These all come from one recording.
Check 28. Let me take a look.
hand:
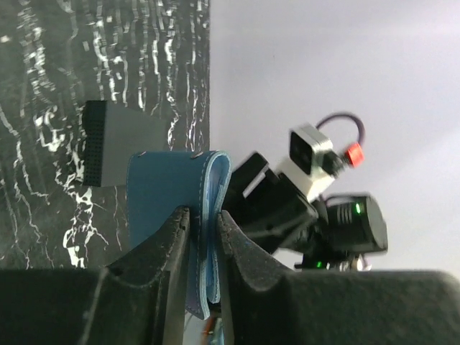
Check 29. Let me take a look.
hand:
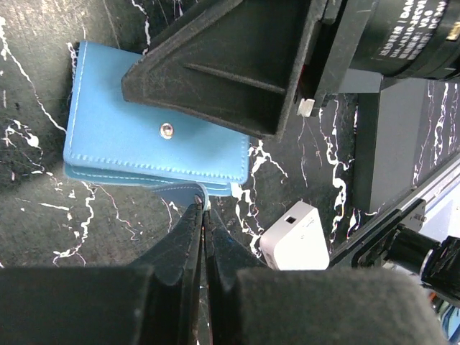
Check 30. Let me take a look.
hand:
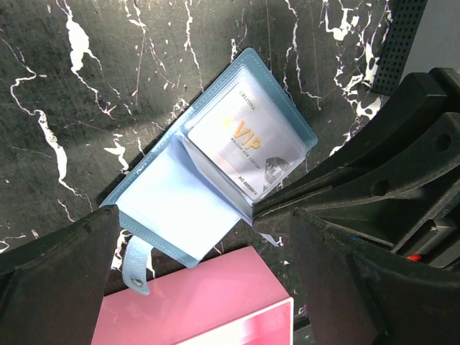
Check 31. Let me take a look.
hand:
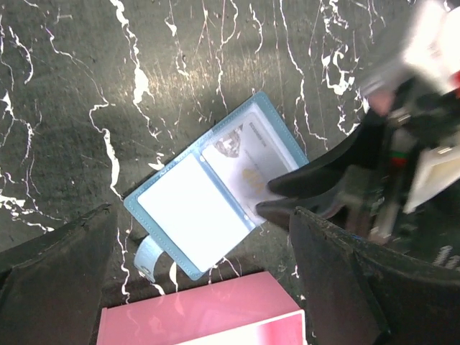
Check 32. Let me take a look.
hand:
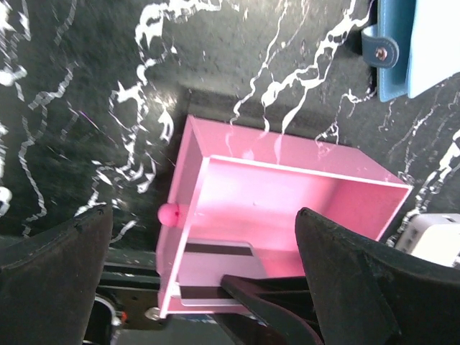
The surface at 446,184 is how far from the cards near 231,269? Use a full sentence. The cards near 231,269 and the surface at 446,184 sit about 0.266m from each other.
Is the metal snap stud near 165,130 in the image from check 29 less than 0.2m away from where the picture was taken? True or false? true
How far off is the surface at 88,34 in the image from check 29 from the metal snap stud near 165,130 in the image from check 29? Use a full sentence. Measured in 3D, the distance from the metal snap stud near 165,130 in the image from check 29 to the surface at 88,34 in the image from check 29 is 0.074m.
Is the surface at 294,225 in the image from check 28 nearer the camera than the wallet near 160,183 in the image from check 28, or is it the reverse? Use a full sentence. Comparing the surface at 294,225 in the image from check 28 and the wallet near 160,183 in the image from check 28, the smaller distance from the camera belongs to the wallet near 160,183 in the image from check 28.
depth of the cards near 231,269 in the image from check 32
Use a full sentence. The camera depth at the cards near 231,269 in the image from check 32 is 0.281m.
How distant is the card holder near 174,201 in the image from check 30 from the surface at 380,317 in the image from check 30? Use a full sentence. From the surface at 380,317 in the image from check 30 to the card holder near 174,201 in the image from check 30 it is 0.185m.
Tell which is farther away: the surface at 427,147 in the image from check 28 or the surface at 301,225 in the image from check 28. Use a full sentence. Comparing the surface at 427,147 in the image from check 28 with the surface at 301,225 in the image from check 28, the object at greater depth is the surface at 427,147 in the image from check 28.
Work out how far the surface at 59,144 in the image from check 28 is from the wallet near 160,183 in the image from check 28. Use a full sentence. The vector from the surface at 59,144 in the image from check 28 to the wallet near 160,183 in the image from check 28 has a length of 0.220m.
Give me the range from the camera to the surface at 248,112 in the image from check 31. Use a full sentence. The surface at 248,112 in the image from check 31 is at a depth of 0.283m.
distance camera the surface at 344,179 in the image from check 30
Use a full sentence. The depth of the surface at 344,179 in the image from check 30 is 0.179m.
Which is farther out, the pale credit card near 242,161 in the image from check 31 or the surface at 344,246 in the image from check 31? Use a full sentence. In terms of distance to the camera, between the pale credit card near 242,161 in the image from check 31 and the surface at 344,246 in the image from check 31 the larger belongs to the pale credit card near 242,161 in the image from check 31.
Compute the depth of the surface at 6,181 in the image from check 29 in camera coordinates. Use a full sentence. The surface at 6,181 in the image from check 29 has a depth from the camera of 0.170m.
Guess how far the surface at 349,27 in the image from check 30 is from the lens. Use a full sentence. Seen from the camera, the surface at 349,27 in the image from check 30 lies at a depth of 0.247m.
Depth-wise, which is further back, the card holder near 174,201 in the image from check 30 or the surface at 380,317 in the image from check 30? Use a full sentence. Comparing the card holder near 174,201 in the image from check 30 with the surface at 380,317 in the image from check 30, the object at greater depth is the card holder near 174,201 in the image from check 30.
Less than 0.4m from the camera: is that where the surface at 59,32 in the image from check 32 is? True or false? true
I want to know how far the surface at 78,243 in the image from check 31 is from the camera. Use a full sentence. The camera's distance to the surface at 78,243 in the image from check 31 comes out to 0.102m.
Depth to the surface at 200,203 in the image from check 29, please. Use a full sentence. In camera coordinates, the surface at 200,203 in the image from check 29 has a depth of 0.143m.
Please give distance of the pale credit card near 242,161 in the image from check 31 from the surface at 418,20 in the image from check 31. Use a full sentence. A string stretched from the pale credit card near 242,161 in the image from check 31 to the surface at 418,20 in the image from check 31 would measure 0.190m.
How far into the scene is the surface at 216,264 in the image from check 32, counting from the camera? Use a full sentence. The surface at 216,264 in the image from check 32 appears at a camera distance of 0.281m.
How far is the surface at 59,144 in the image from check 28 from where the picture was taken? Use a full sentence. The surface at 59,144 in the image from check 28 is at a depth of 0.311m.
